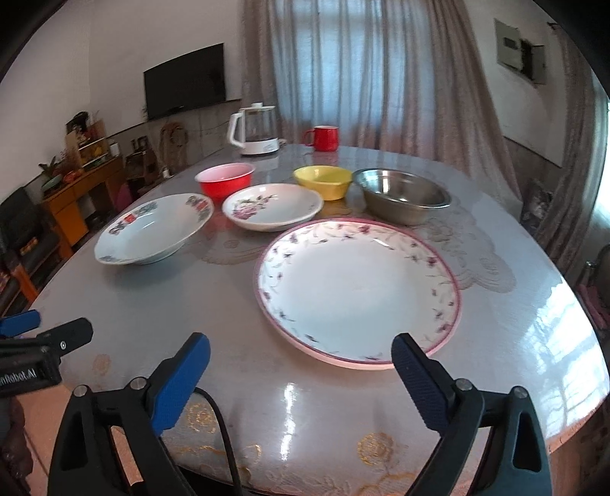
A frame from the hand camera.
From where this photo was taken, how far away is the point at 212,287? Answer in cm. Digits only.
24.3
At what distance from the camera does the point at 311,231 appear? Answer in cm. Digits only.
28.8
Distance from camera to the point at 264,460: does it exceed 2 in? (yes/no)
yes
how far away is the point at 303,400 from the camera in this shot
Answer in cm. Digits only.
15.3
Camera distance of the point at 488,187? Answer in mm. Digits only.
1336
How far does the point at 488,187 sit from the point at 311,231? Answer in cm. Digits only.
190.4
